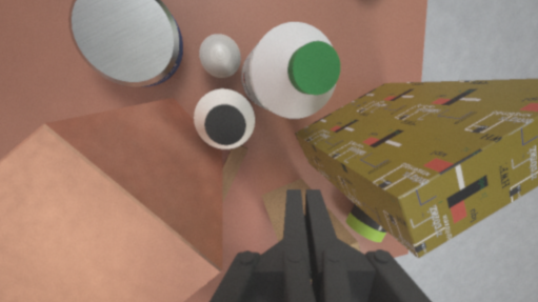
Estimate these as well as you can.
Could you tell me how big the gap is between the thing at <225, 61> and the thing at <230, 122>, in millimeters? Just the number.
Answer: 11
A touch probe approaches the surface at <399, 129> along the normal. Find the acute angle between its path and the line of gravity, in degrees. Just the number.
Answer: 90
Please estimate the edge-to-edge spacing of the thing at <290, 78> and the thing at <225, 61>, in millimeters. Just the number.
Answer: 4
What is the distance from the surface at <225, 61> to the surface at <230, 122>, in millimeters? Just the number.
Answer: 85
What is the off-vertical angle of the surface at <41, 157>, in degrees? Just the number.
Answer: 90
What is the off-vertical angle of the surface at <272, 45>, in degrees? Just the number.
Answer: 36
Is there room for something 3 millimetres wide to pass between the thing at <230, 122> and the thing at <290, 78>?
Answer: yes
